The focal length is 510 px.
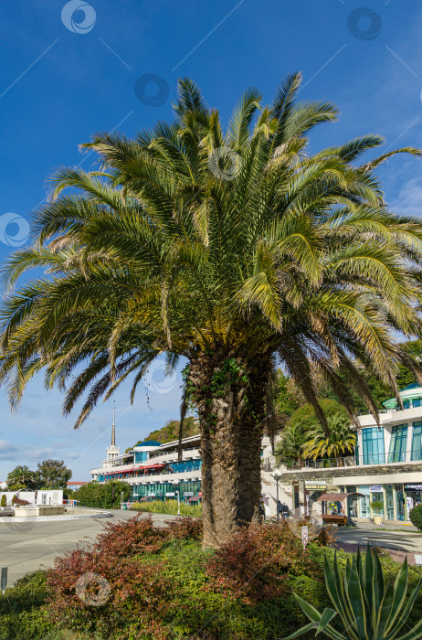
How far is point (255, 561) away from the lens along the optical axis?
8.30m

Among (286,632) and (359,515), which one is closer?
(286,632)

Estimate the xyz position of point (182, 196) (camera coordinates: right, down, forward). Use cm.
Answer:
(-47, -203, 834)

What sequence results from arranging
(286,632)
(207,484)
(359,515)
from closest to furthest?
(286,632) < (207,484) < (359,515)

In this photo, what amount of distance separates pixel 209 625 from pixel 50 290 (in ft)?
19.2

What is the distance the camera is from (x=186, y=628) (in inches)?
281

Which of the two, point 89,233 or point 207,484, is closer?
point 89,233

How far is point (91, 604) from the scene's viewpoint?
7.62m

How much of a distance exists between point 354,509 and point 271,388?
29536 millimetres

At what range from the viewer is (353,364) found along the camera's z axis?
1372 centimetres

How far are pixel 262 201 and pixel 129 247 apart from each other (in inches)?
105

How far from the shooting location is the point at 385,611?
565cm

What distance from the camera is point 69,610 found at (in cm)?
768

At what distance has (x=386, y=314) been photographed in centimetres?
1048

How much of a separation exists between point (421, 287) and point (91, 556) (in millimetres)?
8044

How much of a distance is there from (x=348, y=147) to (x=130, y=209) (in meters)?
4.71

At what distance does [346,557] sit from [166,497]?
55.5m

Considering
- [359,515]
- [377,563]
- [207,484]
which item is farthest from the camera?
[359,515]

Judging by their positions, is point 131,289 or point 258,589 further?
point 131,289

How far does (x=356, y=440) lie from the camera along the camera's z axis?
44000 millimetres

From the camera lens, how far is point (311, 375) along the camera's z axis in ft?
45.4

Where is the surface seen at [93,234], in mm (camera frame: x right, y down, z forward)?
(-1905, -1386, 8266)

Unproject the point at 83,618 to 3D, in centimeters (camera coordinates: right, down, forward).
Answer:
(-193, 452, 772)
